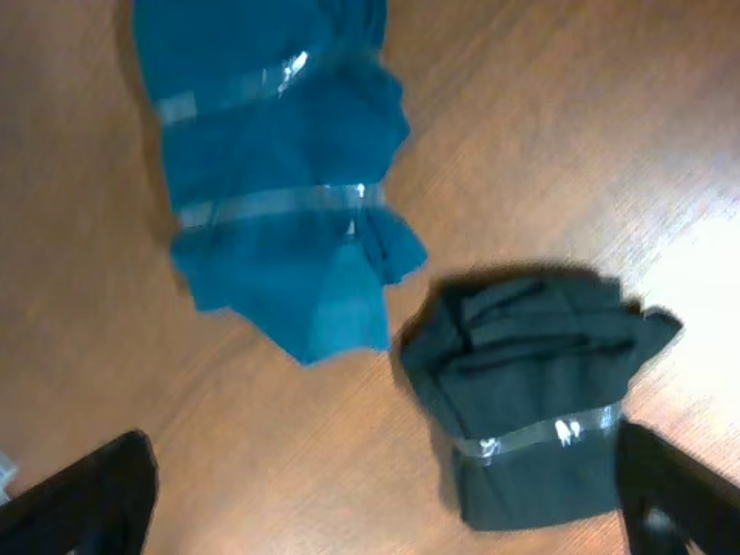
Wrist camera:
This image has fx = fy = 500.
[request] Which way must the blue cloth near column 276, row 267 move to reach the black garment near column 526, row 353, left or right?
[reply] right
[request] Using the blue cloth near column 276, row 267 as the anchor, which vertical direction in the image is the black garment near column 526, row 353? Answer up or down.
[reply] down
